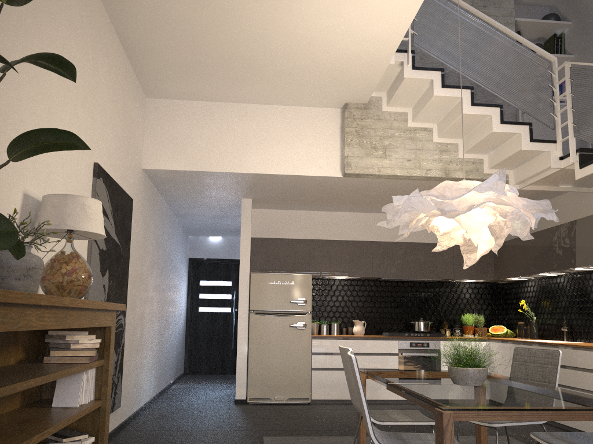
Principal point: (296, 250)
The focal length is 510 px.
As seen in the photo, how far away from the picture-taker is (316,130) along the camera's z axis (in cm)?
592

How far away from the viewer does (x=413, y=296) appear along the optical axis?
25.2ft

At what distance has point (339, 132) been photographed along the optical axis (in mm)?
5942

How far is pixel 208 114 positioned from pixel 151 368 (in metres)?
3.27

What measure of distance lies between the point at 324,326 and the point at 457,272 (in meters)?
2.08

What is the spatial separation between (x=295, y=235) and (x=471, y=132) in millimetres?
3005

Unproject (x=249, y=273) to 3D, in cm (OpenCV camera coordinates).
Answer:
(-63, 32, 687)

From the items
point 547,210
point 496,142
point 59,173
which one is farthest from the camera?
point 496,142

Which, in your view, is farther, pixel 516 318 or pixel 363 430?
pixel 516 318

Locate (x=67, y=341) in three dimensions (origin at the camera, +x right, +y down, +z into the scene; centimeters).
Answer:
(-125, 50, 281)

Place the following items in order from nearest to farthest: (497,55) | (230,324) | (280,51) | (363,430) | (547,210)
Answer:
(547,210)
(363,430)
(280,51)
(497,55)
(230,324)

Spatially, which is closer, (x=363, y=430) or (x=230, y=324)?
(x=363, y=430)

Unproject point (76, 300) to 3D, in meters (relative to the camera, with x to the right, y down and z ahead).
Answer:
(-0.97, 0.22, 2.25)

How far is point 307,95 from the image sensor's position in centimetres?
563

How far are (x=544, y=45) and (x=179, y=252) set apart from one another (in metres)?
6.30

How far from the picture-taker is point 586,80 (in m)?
4.62

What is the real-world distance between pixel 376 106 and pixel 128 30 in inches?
109

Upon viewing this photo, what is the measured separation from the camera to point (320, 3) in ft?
13.1

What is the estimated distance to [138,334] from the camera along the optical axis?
5742mm

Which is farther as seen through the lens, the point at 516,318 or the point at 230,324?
the point at 230,324

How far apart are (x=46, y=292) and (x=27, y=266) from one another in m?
0.63

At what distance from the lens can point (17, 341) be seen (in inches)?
104

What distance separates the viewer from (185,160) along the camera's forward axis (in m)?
5.73
